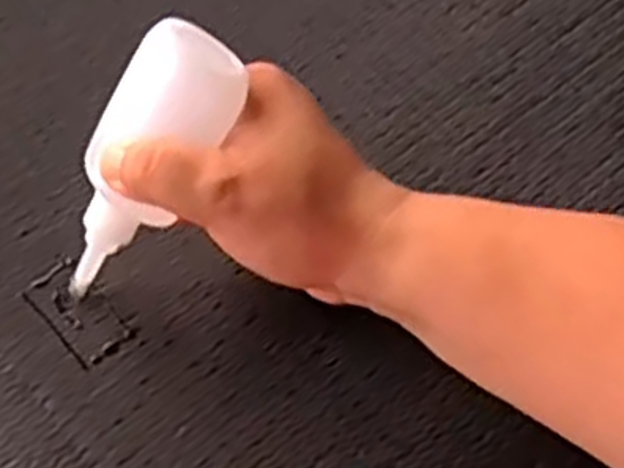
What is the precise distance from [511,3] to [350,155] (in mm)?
194

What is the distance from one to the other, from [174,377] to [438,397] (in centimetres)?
10.8

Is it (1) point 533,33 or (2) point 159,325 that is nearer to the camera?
(2) point 159,325

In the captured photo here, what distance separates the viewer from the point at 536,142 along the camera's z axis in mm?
501

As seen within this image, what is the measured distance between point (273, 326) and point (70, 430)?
94 millimetres

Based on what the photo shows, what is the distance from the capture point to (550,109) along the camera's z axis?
513 millimetres

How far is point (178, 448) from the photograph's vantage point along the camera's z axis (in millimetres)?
408

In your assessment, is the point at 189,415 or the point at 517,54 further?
the point at 517,54

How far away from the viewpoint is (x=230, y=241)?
379 mm

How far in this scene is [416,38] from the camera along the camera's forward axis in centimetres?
52.6

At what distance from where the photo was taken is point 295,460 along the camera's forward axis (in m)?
0.409

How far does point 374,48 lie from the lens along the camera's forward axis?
1.713ft

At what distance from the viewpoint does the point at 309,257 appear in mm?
380

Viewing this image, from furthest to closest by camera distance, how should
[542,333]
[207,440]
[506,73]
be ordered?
[506,73] > [207,440] > [542,333]

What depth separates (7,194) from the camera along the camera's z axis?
46.0cm

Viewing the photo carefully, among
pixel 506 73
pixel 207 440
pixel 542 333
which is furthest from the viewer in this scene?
pixel 506 73

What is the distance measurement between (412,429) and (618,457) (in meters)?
0.080

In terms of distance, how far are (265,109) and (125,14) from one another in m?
0.162

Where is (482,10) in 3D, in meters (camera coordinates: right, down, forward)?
(0.087, -0.115, 0.540)

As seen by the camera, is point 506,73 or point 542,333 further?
point 506,73

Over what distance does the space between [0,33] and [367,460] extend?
0.895ft

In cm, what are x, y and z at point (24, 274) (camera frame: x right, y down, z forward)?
(-12.3, 1.8, 44.1)

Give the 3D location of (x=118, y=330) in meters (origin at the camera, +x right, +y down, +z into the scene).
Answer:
(-0.081, 0.040, 0.432)
